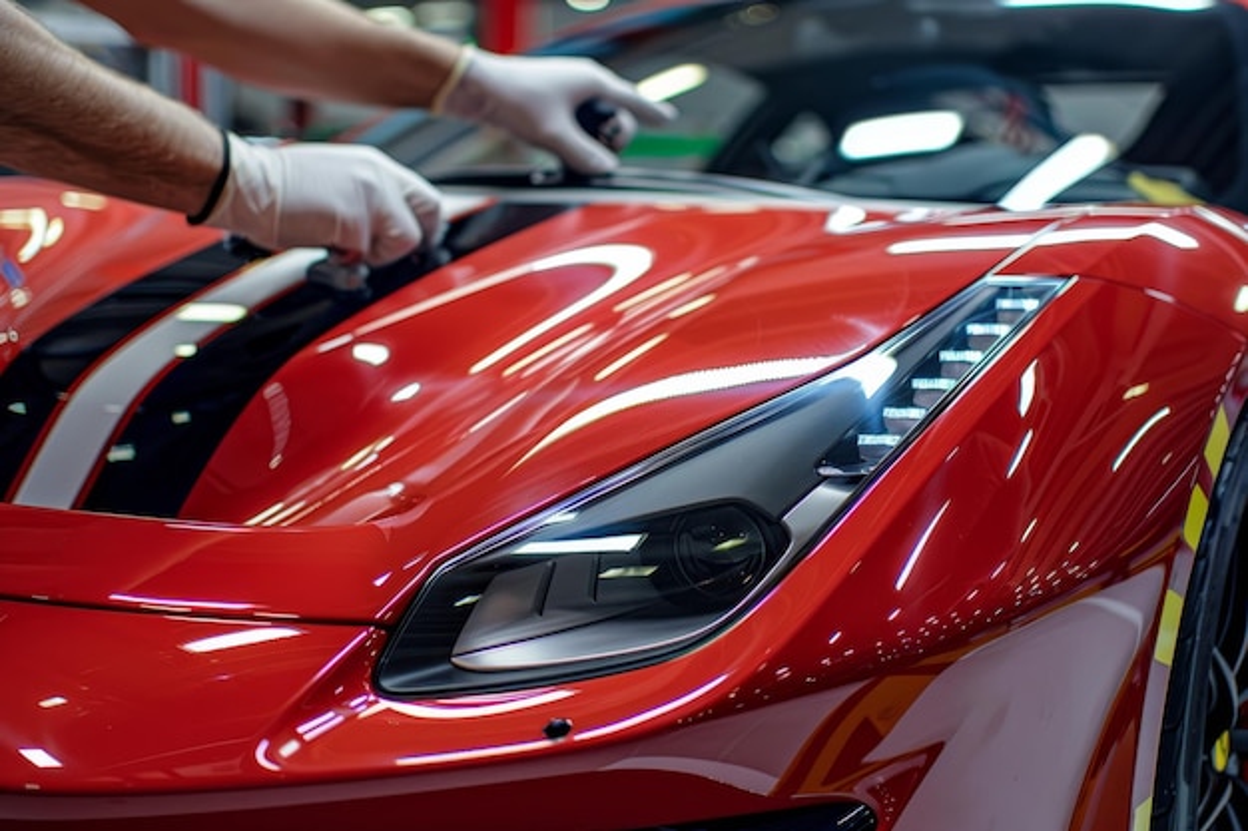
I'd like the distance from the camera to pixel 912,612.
Approx. 161 centimetres
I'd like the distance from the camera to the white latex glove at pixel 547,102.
Approx. 245 centimetres
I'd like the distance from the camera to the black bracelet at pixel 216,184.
Approx. 204 centimetres
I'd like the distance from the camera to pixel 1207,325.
Approx. 183 centimetres
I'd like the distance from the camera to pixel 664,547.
Approx. 167 centimetres
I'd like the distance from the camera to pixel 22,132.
Approx. 194 centimetres
